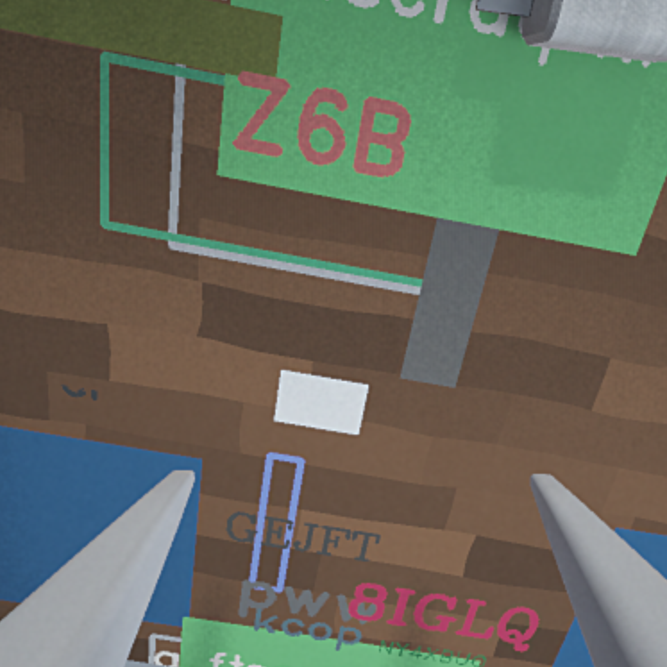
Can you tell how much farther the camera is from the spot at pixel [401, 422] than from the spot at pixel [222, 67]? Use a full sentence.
The depth of the spot at pixel [401, 422] exceeds that of the spot at pixel [222, 67] by 49mm.

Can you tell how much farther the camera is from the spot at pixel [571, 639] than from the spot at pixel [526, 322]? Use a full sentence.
The depth of the spot at pixel [571, 639] exceeds that of the spot at pixel [526, 322] by 65mm.

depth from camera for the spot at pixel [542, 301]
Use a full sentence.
Looking through the camera, the spot at pixel [542, 301] is about 247mm away.

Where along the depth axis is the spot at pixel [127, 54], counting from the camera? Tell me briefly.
The spot at pixel [127, 54] sits 224mm from the camera.

